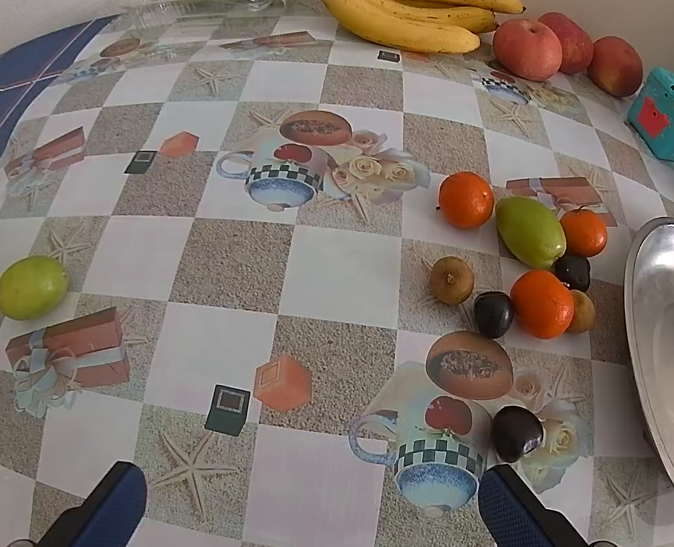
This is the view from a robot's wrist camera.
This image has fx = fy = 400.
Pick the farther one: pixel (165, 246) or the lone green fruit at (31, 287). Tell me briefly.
Probably pixel (165, 246).
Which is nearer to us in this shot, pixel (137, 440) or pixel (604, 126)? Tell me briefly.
Going with pixel (137, 440).
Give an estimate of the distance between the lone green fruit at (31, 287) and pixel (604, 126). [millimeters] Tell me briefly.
Somewhere around 508 millimetres.
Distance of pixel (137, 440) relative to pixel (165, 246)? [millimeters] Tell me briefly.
Just about 121 millimetres.
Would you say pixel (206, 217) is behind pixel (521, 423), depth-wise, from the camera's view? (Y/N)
Y
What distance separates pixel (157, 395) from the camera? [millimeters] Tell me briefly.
About 192 millimetres.
